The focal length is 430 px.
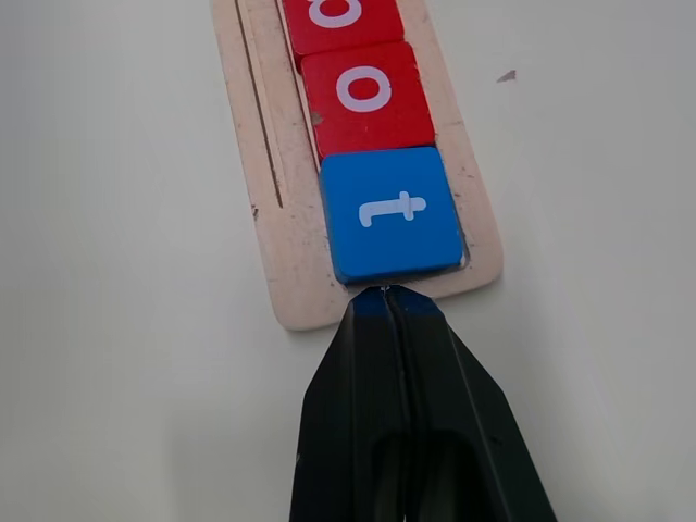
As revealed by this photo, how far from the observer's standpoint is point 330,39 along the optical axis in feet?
0.36

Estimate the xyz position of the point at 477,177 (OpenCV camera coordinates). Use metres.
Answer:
(0.036, -0.022, 0.112)

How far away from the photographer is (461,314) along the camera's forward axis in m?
0.11

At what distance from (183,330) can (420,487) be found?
6.9 cm

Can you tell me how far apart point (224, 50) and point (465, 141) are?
0.228 ft

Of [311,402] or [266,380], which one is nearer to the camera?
[311,402]

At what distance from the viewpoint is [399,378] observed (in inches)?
2.59

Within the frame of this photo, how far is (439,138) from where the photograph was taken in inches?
4.44

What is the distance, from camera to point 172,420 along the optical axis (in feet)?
0.34

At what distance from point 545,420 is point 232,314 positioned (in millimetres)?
82

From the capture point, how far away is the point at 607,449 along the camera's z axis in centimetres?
10.4

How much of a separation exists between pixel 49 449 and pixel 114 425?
16mm

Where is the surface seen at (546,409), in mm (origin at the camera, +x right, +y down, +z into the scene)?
(51, 37, 105)

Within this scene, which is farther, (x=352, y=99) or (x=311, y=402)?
(x=352, y=99)

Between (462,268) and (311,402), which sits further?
(462,268)

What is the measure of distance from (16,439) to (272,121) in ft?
0.33

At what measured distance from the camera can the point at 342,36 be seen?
110mm

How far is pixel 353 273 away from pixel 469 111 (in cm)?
5.9

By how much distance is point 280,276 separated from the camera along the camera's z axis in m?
0.10

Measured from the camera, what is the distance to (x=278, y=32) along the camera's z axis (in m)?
0.12

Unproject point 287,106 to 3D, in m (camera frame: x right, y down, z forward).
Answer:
(-0.014, -0.040, 0.112)
